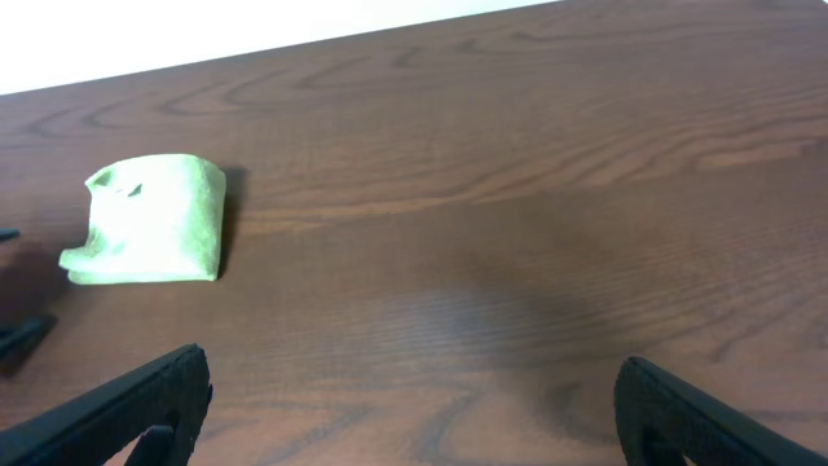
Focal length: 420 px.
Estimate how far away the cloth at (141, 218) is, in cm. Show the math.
Actual size: about 12.1 cm
Opposite edges: (140, 157), (144, 282)
Size in pixels = sqrt((144 - 140)^2 + (282 - 157)^2) = 125 px
Distance from the camera = focal length * actual size / size in pixels = 420 * 12.1 / 125 = 40.7 cm
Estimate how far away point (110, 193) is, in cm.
41.4
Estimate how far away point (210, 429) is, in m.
0.325
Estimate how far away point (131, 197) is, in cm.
40.7
